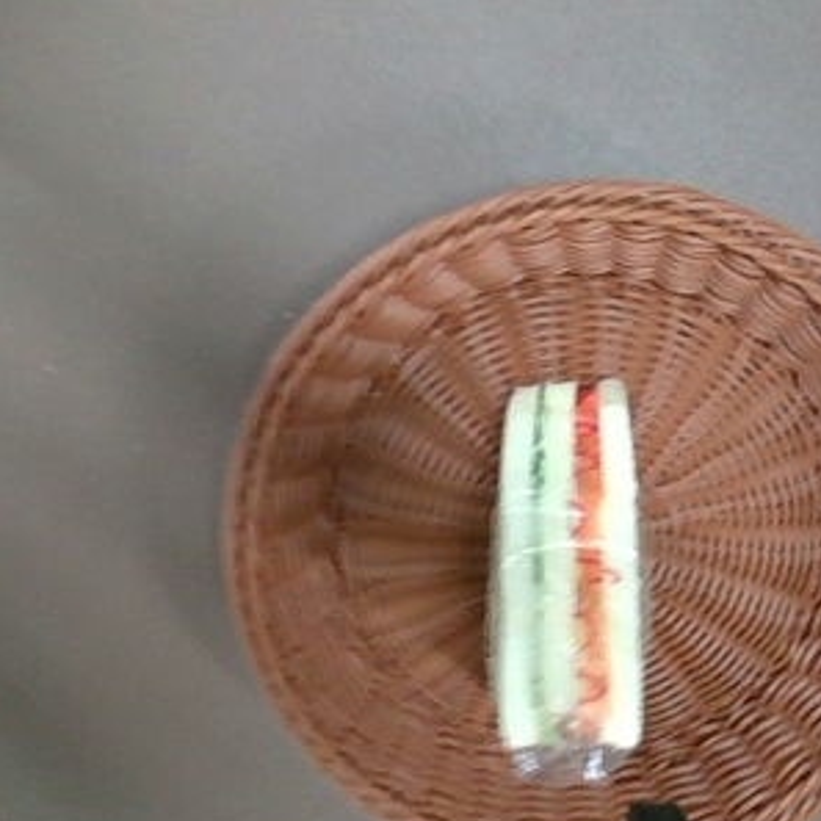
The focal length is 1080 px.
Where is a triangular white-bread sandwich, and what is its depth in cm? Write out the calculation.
Pixel: (565, 584)
Edge pixels: (566, 382), (566, 780)
Apparent size = 780 - 382 = 398 px
Physical size ~ 15.5 cm
Distance from the camera = focal length * physical size / apparent size = 1080 * 15.5 / 398 = 42.1 cm
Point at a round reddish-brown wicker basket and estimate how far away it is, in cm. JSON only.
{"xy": [797, 451], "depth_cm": 45.0}
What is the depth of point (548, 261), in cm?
43.1
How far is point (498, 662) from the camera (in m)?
0.385
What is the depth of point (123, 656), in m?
0.514
